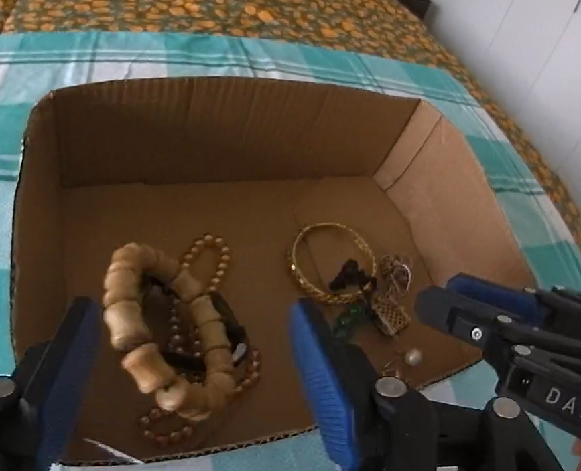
i need the depth for the green pendant at (x=346, y=323)
Reply in plain English. About 27.6 cm from the camera.
Which one's further back, the open cardboard box at (x=431, y=173) or the spot at (x=45, y=410)? Reply in plain English. The open cardboard box at (x=431, y=173) lies farther out.
Please compare the spot at (x=36, y=402) and the spot at (x=15, y=104) and say which is nearer to the camera. Reply in plain English. The spot at (x=36, y=402), I think.
How far does the camera sit from the spot at (x=285, y=96)? Reply in plain English. It's about 26.5 cm away.
How far away does the spot at (x=547, y=226) sit from the point where this was shot? Reply in plain English. Maybe 44.8 cm.
